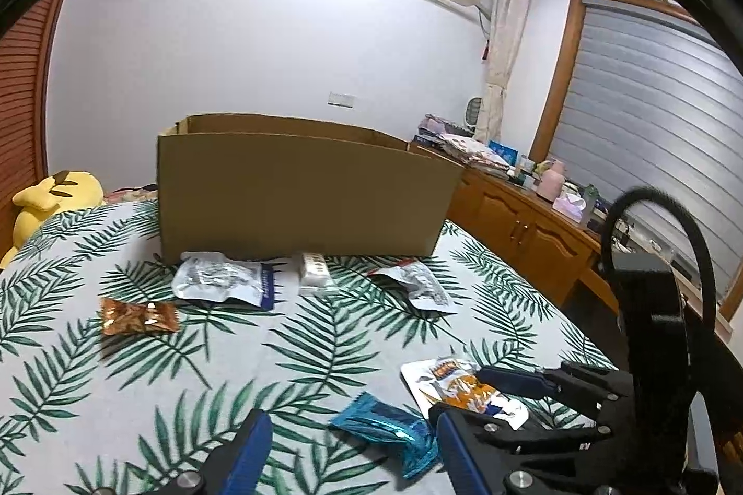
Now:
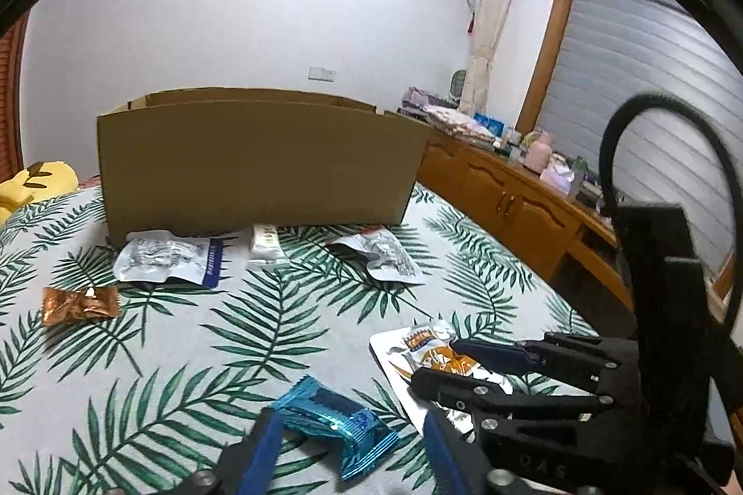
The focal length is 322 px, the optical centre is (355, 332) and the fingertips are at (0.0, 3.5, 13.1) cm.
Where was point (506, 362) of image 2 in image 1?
[525, 388]
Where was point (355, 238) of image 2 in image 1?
[395, 270]
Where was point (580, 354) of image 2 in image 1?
[588, 385]
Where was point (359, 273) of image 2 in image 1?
[400, 302]
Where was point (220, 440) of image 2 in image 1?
[292, 447]
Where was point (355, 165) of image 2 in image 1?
[395, 202]
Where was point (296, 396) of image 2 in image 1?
[358, 409]
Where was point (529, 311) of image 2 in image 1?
[547, 338]
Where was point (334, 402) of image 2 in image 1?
[393, 414]
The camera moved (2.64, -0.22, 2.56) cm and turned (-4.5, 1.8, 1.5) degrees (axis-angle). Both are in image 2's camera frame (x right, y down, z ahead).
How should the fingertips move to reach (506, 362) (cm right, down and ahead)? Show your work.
Same point in image 1: (525, 388)
Lens distortion: too large to triangulate
Depth by eye ≈ 18.4 cm
Right of the camera ≈ 9.4 cm
Down from the camera ≈ 1.9 cm
From the fingertips = (right, down, depth) - fingertips = (9.4, 1.9, 18.4) - (0.0, 3.5, 13.1) = (9.4, -1.6, 5.3) cm
Between the fingers? no
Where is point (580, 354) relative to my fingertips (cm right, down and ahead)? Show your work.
Same point in image 1: (588, 385)
Lens distortion: too large to triangulate
Depth by eye ≈ 15.5 cm
Right of the camera ≈ 13.2 cm
Down from the camera ≈ 1.3 cm
From the fingertips = (right, down, depth) - fingertips = (13.2, 1.3, 15.5) - (0.0, 3.5, 13.1) = (13.2, -2.2, 2.4) cm
Between the fingers? no
